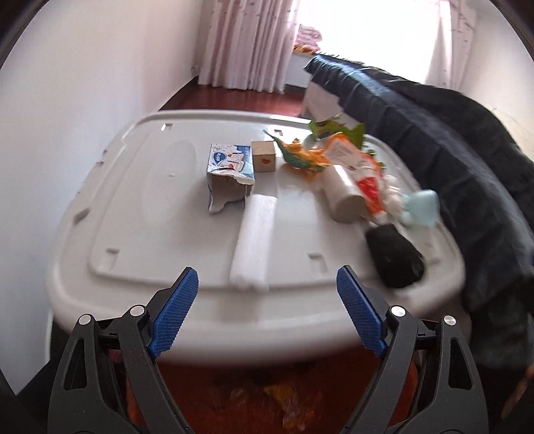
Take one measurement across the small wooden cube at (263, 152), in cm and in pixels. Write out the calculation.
Physical span ≈ 4.9 cm
Edges: (262, 140), (265, 172)
Span in the image = √((265 − 262)² + (172 − 140)²) = 32 px
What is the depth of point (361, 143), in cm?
36.5
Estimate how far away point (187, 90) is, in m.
1.386
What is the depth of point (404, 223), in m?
0.284
